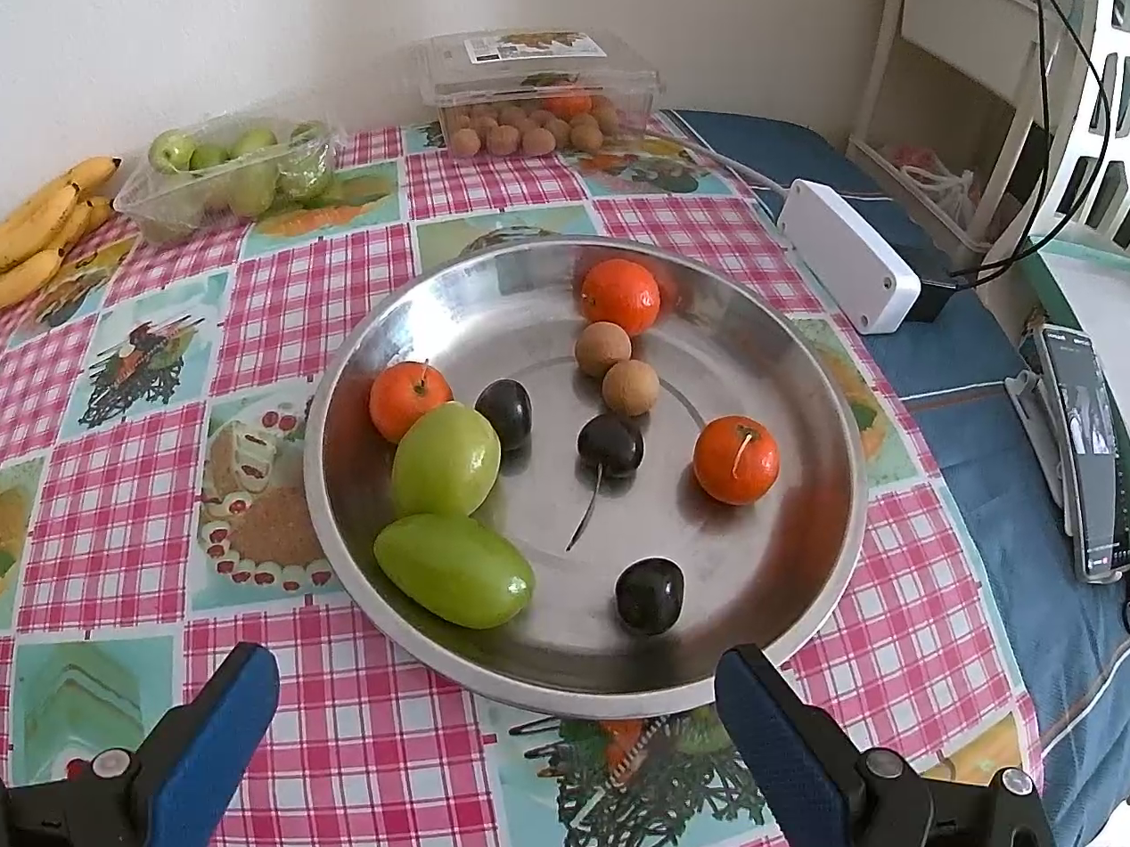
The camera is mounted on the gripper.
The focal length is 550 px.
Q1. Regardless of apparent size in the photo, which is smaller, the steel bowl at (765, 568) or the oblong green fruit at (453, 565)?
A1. the oblong green fruit

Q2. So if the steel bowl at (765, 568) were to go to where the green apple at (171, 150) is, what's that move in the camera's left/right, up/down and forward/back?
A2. left 38.6 cm, up 32.5 cm and forward 13.6 cm

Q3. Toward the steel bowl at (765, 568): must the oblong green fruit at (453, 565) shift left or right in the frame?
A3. right

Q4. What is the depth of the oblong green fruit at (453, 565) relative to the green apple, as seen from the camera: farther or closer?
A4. closer

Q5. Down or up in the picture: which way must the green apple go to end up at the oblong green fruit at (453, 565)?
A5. down

